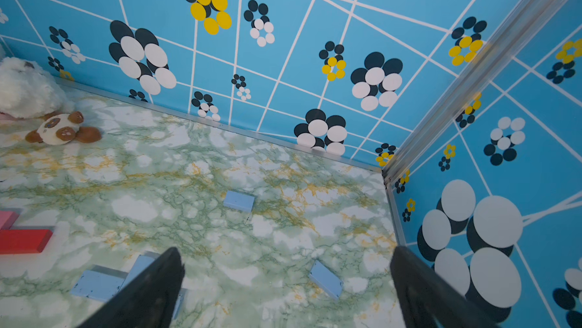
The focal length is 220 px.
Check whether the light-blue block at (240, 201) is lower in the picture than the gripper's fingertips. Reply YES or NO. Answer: NO.
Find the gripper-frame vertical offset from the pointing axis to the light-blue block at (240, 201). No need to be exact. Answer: Down by 24 centimeters.
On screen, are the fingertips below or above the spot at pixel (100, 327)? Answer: Above.
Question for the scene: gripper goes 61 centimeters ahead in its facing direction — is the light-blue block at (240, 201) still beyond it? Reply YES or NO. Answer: NO.
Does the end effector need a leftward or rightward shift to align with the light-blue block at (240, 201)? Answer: Left.
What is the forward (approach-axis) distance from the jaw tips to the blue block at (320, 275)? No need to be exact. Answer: 19 centimeters.
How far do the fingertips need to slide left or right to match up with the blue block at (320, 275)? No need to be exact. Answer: Right by 7 centimeters.
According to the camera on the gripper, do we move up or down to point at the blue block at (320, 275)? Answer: Down.
